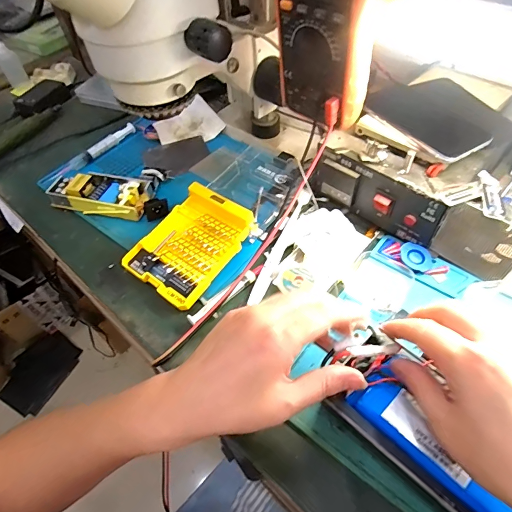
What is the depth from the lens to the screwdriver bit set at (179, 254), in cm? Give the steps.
Opposite edges: (236, 203), (159, 294)
Real span across the view: about 14.1 cm
Span in pixels = sqrt((236 - 159)^2 + (294 - 203)^2) = 119 px
Focal length: about 370 px
Distance = focal length * real span / span in pixels = 370 * 14.1 / 119 = 43.8 cm
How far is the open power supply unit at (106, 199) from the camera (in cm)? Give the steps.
Opposite edges: (48, 188), (147, 201)
Real span across the view: about 13.7 cm
Span in pixels = sqrt((147 - 48)^2 + (201 - 188)^2) = 100 px
Distance = focal length * real span / span in pixels = 370 * 13.7 / 100 = 50.7 cm
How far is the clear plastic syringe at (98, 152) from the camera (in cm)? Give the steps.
Opposite edges: (52, 179), (134, 126)
Real span across the view: about 15.2 cm
Span in pixels = sqrt((134 - 52)^2 + (179 - 126)^2) = 98 px
Distance = focal length * real span / span in pixels = 370 * 15.2 / 98 = 57.4 cm
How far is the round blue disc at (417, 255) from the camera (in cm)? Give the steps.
Opposite edges: (400, 258), (433, 258)
Real span across the view: about 3.7 cm
Span in pixels = 433 - 400 = 33 px
Distance = focal length * real span / span in pixels = 370 * 3.7 / 33 = 41.5 cm
